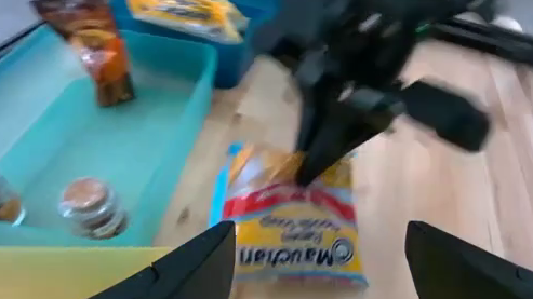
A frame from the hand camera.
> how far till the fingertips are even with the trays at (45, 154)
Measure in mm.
231 millimeters
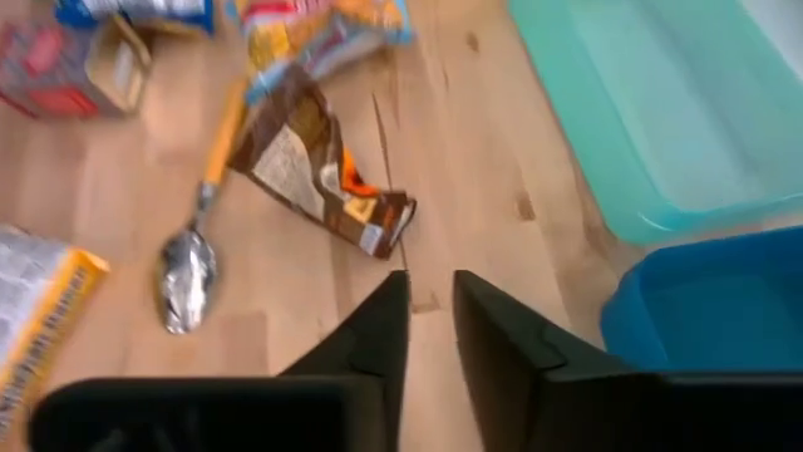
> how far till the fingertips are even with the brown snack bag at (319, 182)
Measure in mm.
128 millimeters
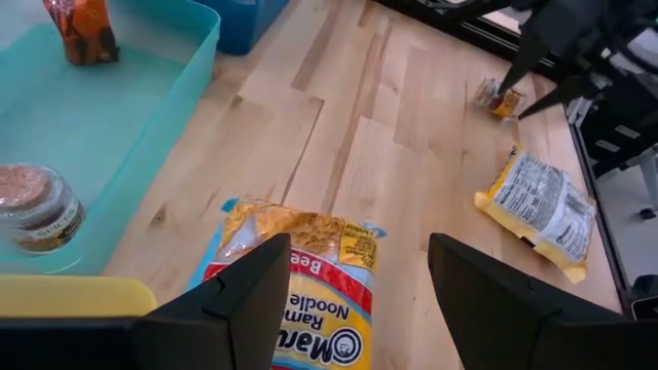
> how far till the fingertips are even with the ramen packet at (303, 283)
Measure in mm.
80 millimeters
